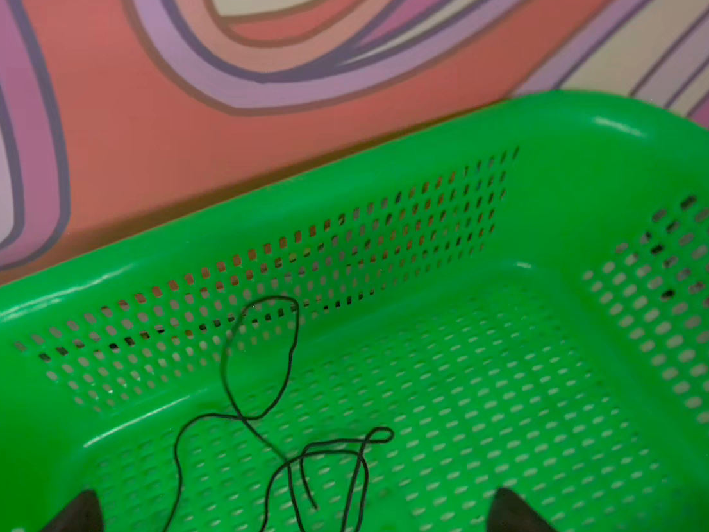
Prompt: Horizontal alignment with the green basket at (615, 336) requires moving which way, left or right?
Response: right

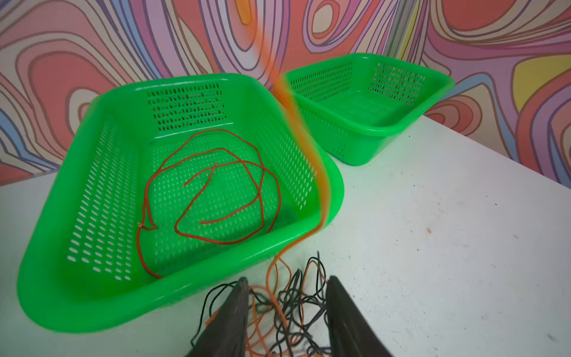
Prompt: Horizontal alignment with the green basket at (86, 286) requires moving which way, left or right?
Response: left

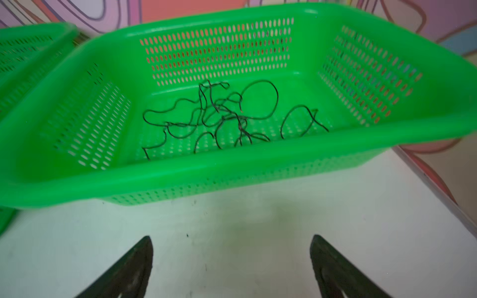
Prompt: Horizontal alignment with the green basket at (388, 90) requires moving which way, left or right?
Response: right

